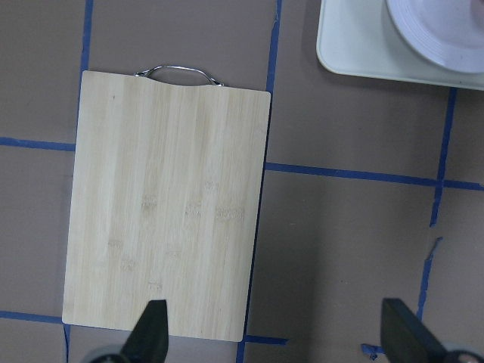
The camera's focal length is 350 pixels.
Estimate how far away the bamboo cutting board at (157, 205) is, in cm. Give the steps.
Actual span ≈ 24.1 cm
Edges: (72, 196), (255, 217)
Apparent span = √((255 − 72)² + (217 − 196)²) = 184 px
Depth = focal length × actual span ÷ apparent span = 350 × 24.1 ÷ 184 = 45.8 cm
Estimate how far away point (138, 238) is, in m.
0.46
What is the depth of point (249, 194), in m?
0.46
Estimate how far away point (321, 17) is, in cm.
44.8
